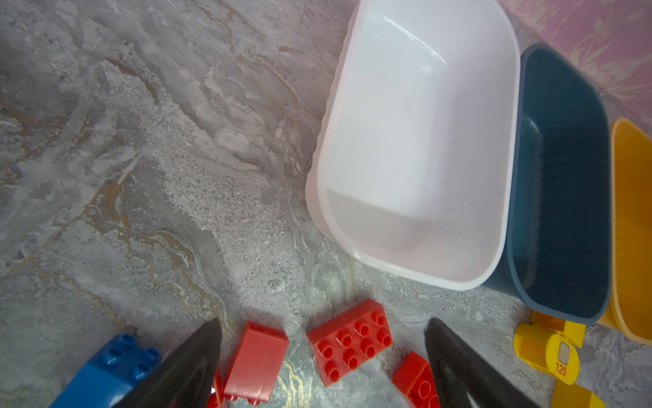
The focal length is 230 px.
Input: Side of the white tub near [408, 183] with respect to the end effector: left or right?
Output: right
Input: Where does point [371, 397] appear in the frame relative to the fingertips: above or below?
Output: below
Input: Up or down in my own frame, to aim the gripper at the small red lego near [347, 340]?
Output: down
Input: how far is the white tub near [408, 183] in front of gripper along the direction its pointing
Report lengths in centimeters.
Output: 15.1 centimeters
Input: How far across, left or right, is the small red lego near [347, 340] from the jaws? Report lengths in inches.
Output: 0.8 inches right
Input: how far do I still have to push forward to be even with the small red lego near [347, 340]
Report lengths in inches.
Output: 2.0 inches
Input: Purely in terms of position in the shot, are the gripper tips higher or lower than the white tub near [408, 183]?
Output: lower
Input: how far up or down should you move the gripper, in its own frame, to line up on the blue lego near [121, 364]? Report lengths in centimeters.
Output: 4.2 centimeters down
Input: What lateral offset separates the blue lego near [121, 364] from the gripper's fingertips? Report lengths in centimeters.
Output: 10.8 centimeters left
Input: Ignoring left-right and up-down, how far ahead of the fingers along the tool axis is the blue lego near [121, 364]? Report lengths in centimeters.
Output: 1.3 centimeters
